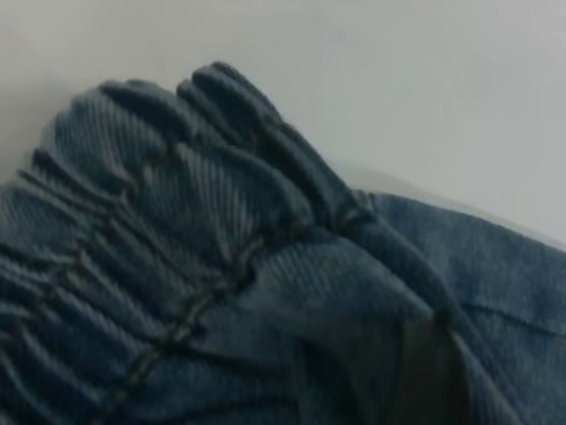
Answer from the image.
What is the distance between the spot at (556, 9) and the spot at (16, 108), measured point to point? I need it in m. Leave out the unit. 0.161
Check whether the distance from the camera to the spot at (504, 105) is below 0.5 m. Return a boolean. true
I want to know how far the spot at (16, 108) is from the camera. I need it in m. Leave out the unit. 0.192
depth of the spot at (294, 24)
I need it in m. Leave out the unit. 0.226
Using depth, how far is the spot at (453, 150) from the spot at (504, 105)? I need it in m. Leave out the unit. 0.024
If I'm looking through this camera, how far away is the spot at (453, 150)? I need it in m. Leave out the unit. 0.238
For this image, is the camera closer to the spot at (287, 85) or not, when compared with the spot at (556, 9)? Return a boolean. true
